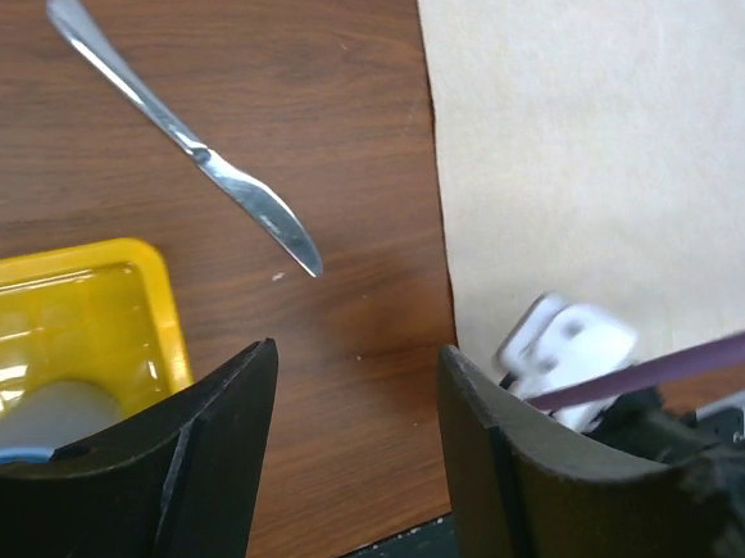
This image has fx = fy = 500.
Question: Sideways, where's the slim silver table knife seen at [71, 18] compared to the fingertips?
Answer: Roughly 169 millimetres to the left.

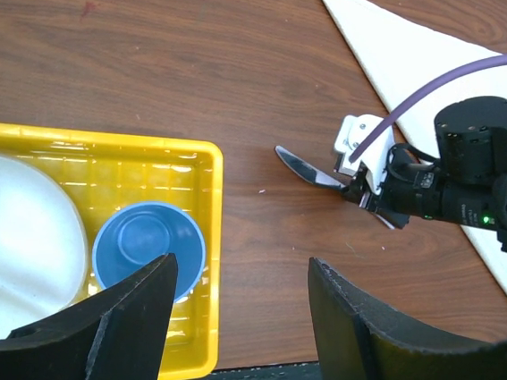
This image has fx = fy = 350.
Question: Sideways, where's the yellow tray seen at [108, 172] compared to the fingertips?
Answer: Roughly 158 millimetres to the left.

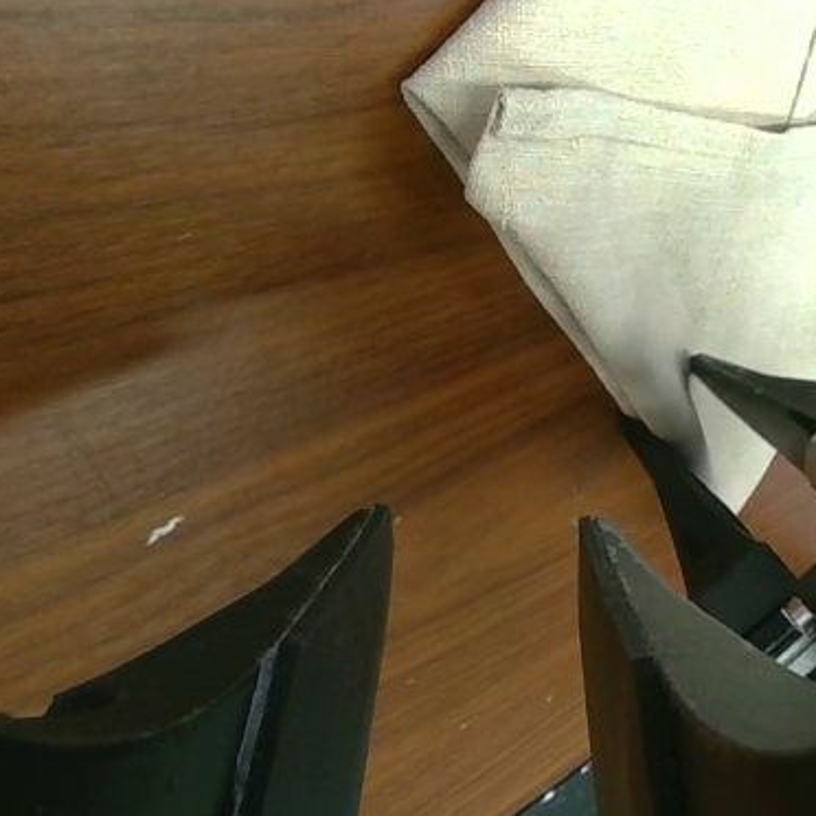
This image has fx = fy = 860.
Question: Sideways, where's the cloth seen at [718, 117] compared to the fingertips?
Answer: Roughly 64 millimetres to the right.

